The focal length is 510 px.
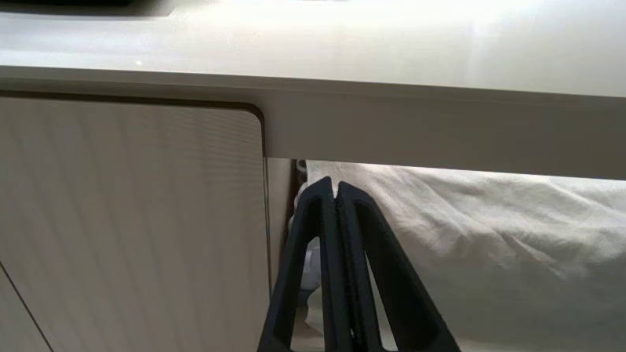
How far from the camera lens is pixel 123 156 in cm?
59.5

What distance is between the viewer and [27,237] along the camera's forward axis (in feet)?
2.301

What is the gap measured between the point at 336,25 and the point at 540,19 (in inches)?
10.03

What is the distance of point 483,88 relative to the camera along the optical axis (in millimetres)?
518

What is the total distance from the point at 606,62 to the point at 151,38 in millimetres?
500

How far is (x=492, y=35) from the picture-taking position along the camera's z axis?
61.9 centimetres

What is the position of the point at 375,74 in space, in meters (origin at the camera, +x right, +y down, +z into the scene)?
(0.062, -0.102, 0.534)

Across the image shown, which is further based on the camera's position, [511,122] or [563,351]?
[563,351]

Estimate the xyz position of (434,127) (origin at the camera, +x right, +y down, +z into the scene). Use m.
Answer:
(0.126, -0.050, 0.550)

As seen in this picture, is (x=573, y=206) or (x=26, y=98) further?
(x=573, y=206)

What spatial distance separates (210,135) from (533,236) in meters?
0.550

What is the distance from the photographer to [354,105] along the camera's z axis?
1.775 ft

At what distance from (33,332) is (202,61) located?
2.077 ft

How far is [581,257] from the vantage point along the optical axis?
2.665 feet

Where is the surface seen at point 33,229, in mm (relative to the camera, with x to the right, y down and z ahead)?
(-388, 74, 688)

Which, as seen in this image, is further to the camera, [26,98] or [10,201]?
[10,201]

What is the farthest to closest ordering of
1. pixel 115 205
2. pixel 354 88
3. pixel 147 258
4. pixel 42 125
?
pixel 147 258
pixel 115 205
pixel 42 125
pixel 354 88

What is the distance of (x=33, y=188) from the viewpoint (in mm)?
637

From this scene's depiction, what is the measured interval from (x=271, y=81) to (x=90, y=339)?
61.2cm

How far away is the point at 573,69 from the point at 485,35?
0.357ft

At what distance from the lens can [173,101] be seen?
0.551 metres

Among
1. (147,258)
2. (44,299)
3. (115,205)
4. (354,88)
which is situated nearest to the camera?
(354,88)

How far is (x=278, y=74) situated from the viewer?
0.528 metres
